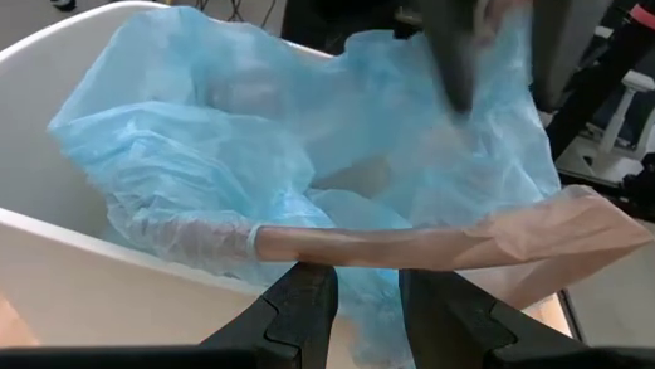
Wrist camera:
If I drew a straight line from pixel (458, 329) to pixel (253, 242), how long would it be in mm? Return JSON.
Answer: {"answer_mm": 57}
closer one? pixel (210, 193) / pixel (72, 57)
Return JSON.
Answer: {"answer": "pixel (210, 193)"}
Under 40 millimeters from the camera, pixel (458, 329)? Return JSON.
Answer: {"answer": false}
Depth reading at pixel (253, 242) in mm? Return JSON.
Answer: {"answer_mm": 107}
Distance of pixel (563, 262) from the lens in mm? Return JSON.
Answer: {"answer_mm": 88}
Camera-wise, pixel (616, 42) or pixel (453, 325), which is closer? Return JSON.
Answer: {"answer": "pixel (453, 325)"}
